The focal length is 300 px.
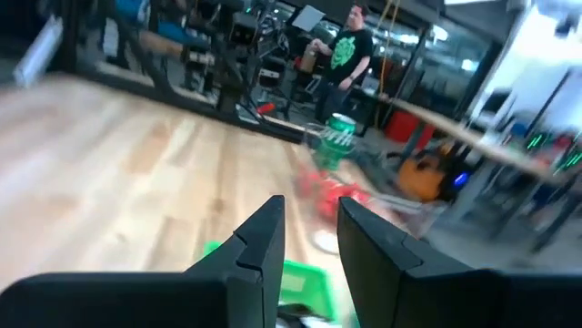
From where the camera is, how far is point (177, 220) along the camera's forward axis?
35.0 centimetres

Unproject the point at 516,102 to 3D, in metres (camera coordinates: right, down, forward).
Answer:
(2.878, -0.759, 3.746)

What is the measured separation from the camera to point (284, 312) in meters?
0.224

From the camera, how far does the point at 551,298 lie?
0.118 feet

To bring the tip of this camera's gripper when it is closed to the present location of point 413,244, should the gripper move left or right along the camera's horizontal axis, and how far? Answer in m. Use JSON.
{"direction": "right", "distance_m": 0.019}

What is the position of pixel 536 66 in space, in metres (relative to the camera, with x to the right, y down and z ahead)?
(3.057, -1.182, 3.655)

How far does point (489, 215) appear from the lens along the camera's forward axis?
3.133 meters

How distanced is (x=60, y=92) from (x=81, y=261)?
435 mm

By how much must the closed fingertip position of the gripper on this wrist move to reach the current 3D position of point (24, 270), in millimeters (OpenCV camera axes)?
(-222, 67, 125)

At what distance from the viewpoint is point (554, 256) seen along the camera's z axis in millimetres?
3181

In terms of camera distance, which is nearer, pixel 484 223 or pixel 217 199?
pixel 217 199

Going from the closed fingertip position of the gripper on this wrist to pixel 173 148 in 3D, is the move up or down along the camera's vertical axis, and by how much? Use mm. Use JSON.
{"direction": "up", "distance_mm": 41}

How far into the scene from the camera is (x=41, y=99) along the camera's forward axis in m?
0.494

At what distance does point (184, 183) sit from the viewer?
424 millimetres

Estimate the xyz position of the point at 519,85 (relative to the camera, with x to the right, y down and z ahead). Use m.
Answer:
(2.925, -0.980, 3.746)

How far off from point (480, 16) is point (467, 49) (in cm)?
43.4

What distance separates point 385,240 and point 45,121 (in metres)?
0.537

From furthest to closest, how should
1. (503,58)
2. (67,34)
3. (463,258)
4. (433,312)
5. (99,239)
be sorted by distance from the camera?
1. (503,58)
2. (463,258)
3. (67,34)
4. (99,239)
5. (433,312)

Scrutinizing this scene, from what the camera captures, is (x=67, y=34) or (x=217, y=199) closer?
(x=217, y=199)

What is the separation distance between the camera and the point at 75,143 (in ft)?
1.357

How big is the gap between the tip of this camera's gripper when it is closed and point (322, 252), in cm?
30.6

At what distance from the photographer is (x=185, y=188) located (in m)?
0.415

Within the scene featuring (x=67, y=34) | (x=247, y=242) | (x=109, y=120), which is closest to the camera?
(x=247, y=242)

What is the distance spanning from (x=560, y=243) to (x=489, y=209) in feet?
3.943

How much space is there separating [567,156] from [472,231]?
1.135m

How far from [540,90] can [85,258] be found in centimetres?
471.6

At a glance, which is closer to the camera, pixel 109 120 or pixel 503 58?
pixel 109 120
